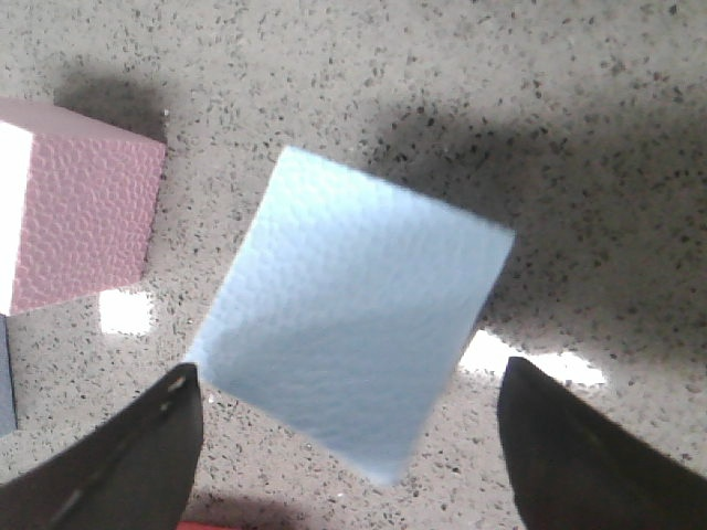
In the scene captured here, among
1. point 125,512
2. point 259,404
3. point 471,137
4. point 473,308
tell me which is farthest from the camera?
point 471,137

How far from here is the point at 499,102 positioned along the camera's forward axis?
6.79 inches

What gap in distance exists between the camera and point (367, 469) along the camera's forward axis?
13.2cm

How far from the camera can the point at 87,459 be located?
0.078m

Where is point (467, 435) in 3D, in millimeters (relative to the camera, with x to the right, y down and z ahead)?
(41, 63, 189)

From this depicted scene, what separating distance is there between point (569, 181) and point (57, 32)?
0.690 feet

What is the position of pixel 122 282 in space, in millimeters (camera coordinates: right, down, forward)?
(-91, 12, 219)

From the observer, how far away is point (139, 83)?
218 millimetres

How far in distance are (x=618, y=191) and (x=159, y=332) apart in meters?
0.181

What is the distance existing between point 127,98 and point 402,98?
0.114 m

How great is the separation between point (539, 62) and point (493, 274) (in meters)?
0.084

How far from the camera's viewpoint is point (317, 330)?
133mm

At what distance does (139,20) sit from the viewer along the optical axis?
8.44 inches

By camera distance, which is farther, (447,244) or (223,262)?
(223,262)

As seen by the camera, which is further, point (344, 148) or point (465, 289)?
point (344, 148)

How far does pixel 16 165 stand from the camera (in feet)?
0.538

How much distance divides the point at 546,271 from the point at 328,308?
0.080 m

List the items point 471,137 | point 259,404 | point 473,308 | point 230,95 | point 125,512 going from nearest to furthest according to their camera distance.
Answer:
point 125,512 < point 473,308 < point 259,404 < point 471,137 < point 230,95

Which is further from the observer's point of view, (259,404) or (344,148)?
(344,148)

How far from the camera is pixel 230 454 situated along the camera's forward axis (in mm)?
225

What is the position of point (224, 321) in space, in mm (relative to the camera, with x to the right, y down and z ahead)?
(-33, 18, 143)

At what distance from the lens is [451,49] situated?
0.176 meters

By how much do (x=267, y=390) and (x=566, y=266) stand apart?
9.9cm
